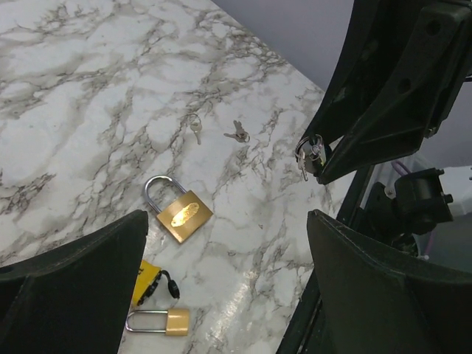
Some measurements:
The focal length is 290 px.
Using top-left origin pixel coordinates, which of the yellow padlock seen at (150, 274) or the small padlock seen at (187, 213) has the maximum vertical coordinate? the yellow padlock
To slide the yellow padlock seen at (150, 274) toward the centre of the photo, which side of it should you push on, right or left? left
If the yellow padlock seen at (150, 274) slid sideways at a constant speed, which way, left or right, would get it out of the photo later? right
